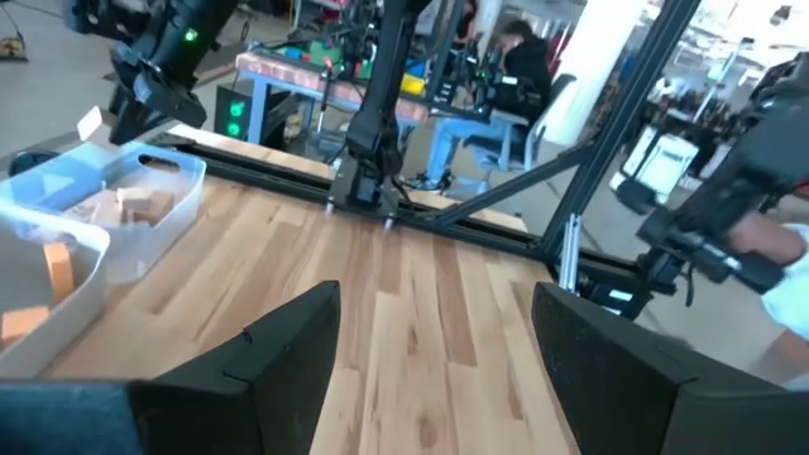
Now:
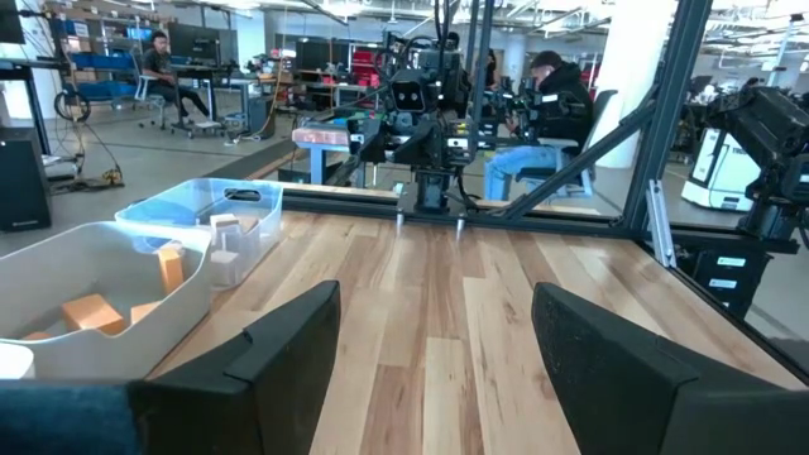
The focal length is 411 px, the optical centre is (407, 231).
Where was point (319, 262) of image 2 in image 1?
[234, 254]
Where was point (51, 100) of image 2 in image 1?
out of view
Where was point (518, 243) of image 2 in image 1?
[440, 254]
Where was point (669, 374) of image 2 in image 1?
on the gripper
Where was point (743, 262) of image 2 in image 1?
[630, 297]
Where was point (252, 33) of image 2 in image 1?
out of view
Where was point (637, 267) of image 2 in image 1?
hidden
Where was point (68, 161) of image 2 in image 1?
out of view
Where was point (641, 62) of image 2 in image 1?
[606, 50]
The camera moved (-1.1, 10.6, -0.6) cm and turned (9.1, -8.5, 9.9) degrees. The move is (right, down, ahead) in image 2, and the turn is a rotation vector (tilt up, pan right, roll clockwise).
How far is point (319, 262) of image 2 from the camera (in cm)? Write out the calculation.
Same point in image 1: (234, 254)
Lens distortion: small
With the camera's turn undone = (234, 254) rotated by (-9.1, 8.5, -9.9) degrees = (310, 342)
Shift in y = 342 - 262 = 80 px
Pixels from centre = 342 - 231 = 111 px
Depth = (focal length × move down - pixels from centre × move ahead) / shift = (411 × 10.6 - 111 × (-0.6)) / 80 = (4356.6 - (-66.6)) / 80 = 4423.2 / 80 = 55.3 cm
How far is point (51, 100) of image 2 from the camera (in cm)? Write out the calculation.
Same point in image 1: out of view, so can't triangulate
Depth ≈ 404.2 cm
